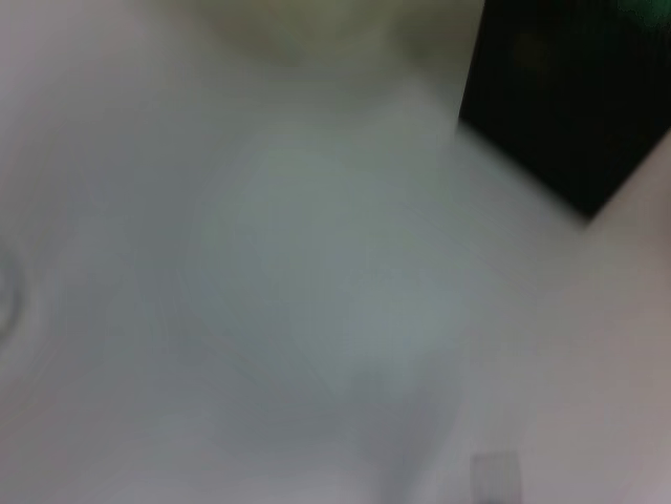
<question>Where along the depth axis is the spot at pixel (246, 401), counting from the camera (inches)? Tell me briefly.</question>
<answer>The spot at pixel (246, 401) has a depth from the camera of 10.6 inches.</answer>
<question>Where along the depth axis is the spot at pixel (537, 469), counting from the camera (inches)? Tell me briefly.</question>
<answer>The spot at pixel (537, 469) has a depth from the camera of 10.1 inches.</answer>
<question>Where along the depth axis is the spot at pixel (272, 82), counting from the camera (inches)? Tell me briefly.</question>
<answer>The spot at pixel (272, 82) has a depth from the camera of 12.4 inches.</answer>
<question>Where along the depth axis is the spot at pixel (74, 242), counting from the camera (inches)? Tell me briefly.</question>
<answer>The spot at pixel (74, 242) has a depth from the camera of 11.7 inches.</answer>
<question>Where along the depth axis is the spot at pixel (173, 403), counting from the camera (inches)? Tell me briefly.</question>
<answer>The spot at pixel (173, 403) has a depth from the camera of 10.7 inches.</answer>
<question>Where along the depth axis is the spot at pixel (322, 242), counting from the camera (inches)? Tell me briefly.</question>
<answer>The spot at pixel (322, 242) has a depth from the camera of 11.4 inches.</answer>
